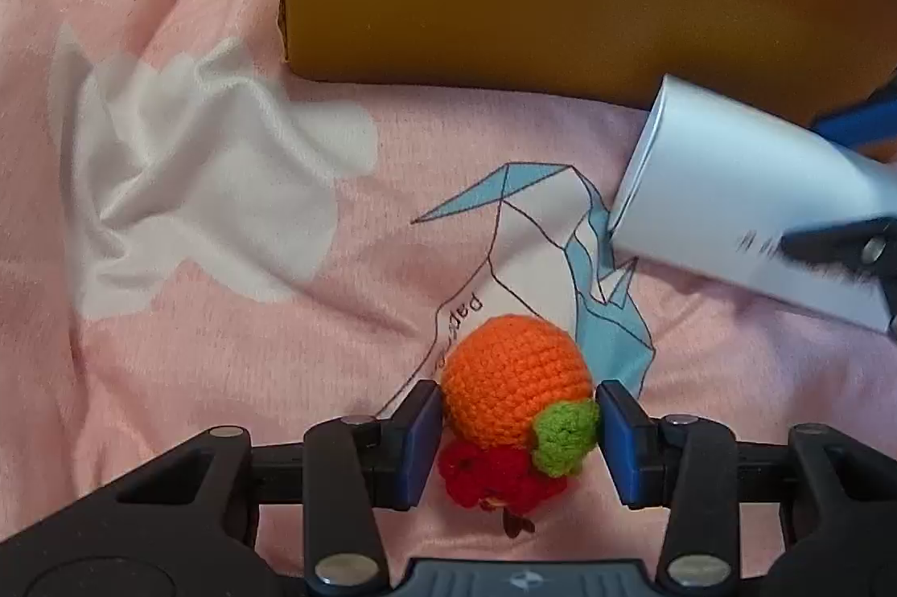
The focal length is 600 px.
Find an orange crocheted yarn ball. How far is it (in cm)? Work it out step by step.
Location: (512, 366)
Endpoints: (451, 426), (568, 335)
Span in the image = √((568 - 451)² + (426 - 335)²) = 148 px
True span ≈ 3.7 cm
Depth = focal length · true span / span in the image = 600 · 3.7 / 148 = 15.0 cm
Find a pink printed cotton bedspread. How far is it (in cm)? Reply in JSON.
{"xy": [141, 235], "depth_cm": 17.1}
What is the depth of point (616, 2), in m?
0.179
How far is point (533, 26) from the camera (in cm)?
18.8
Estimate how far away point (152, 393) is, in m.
0.152
